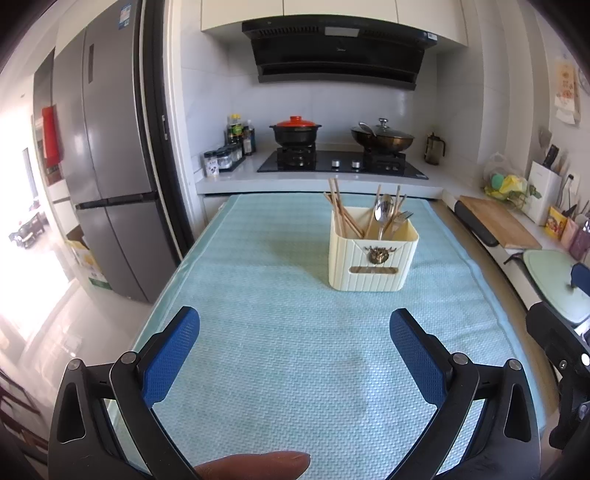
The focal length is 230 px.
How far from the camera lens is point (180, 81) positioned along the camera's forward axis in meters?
0.61

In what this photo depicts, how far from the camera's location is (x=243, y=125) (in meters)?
1.17

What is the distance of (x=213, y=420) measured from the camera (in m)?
0.23

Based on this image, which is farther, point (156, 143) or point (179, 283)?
point (156, 143)

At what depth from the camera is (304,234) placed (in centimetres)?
61.6

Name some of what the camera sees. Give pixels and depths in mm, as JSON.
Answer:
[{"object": "red lid", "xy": [295, 122], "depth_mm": 943}, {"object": "cream ribbed utensil holder", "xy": [372, 259], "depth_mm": 382}, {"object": "wok", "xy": [382, 139], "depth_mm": 848}, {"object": "fridge", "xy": [107, 159], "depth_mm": 748}, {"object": "light blue mat", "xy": [280, 332], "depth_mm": 366}, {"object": "metal spoon", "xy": [382, 212], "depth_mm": 447}]

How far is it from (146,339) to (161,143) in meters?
0.69

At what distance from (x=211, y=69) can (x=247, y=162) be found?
538 millimetres

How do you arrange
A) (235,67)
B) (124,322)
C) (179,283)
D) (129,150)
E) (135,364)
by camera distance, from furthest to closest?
(124,322), (235,67), (129,150), (179,283), (135,364)

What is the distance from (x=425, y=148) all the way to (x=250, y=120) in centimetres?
108.8

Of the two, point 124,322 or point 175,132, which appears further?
point 124,322

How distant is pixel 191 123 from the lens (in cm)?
76.4

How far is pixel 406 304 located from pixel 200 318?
1.298 feet

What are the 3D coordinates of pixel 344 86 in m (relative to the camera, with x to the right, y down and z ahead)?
(0.293, -0.895, 1.048)

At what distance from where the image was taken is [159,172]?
757mm

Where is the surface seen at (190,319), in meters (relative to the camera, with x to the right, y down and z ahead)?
(-0.050, 0.037, 0.099)

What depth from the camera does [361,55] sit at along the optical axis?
0.81m

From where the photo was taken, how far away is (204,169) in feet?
2.98
